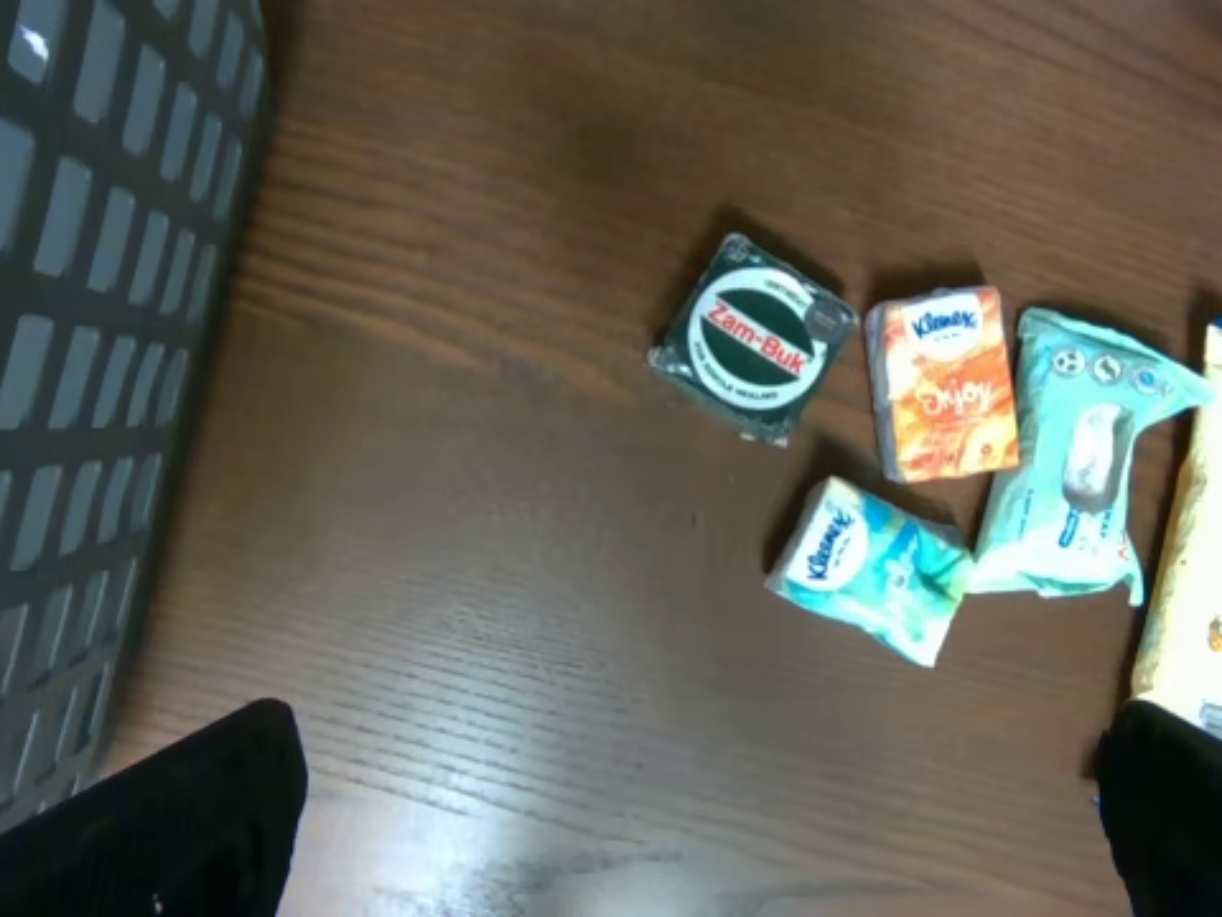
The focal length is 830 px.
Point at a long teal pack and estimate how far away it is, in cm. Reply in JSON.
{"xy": [1103, 385], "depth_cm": 33.4}
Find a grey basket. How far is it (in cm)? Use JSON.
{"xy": [67, 110], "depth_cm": 17.8}
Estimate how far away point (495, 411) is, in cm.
33.8
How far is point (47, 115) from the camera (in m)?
0.172
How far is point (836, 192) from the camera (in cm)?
35.6
